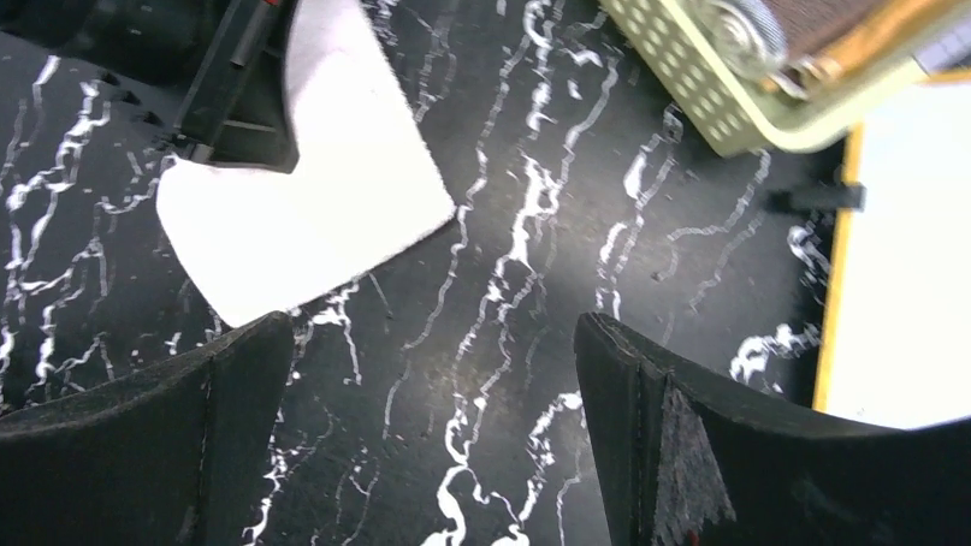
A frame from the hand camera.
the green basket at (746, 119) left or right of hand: right
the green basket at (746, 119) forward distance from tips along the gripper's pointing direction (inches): 4.6
